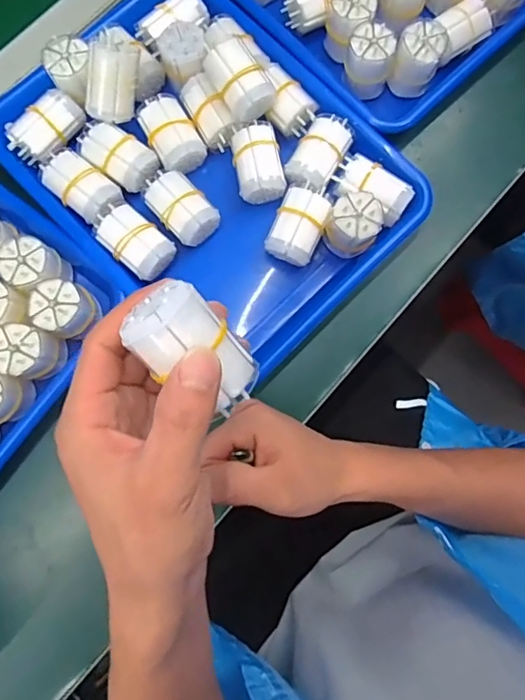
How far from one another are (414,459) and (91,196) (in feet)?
1.054

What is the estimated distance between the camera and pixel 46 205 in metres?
0.422

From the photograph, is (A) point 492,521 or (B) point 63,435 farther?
(A) point 492,521

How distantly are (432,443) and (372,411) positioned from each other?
0.074 metres

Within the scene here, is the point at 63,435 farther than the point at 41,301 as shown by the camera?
No

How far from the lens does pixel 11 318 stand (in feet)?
1.260

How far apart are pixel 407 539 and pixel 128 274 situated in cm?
33.6

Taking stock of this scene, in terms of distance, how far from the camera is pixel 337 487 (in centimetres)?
36.4

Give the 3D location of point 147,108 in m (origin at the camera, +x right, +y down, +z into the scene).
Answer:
(-0.097, -0.204, 0.418)

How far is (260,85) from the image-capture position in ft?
1.270

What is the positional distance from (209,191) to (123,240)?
96 mm

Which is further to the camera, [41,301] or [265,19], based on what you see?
[265,19]

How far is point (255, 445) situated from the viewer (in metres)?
0.350

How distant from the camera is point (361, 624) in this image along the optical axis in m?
0.413

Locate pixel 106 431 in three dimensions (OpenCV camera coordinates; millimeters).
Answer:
(-69, 35, 240)

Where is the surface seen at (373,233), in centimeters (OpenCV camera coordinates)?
(8.4, -8.9, 38.4)

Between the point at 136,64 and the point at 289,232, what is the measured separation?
0.186 m

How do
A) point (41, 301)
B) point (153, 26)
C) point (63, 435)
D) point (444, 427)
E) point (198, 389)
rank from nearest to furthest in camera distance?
point (198, 389), point (63, 435), point (41, 301), point (153, 26), point (444, 427)

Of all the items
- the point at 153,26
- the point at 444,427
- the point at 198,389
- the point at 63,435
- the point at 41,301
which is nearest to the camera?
the point at 198,389

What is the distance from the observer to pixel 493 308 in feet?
2.871

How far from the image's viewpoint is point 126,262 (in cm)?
41.3

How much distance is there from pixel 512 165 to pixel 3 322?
0.450m

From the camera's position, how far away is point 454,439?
534mm
